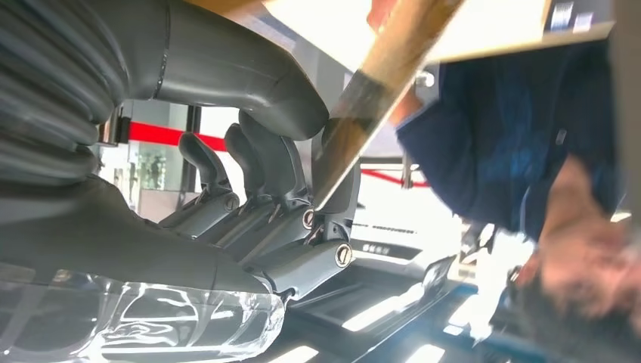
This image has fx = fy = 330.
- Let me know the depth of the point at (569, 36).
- I'd estimate 401 millimetres.
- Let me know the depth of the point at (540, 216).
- I'd estimate 541 millimetres.
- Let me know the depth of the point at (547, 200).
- I'd estimate 544 millimetres.
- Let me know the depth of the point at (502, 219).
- I'd estimate 576 millimetres.
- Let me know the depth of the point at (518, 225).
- I'd estimate 564 millimetres.
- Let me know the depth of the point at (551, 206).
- I'd estimate 536 millimetres.
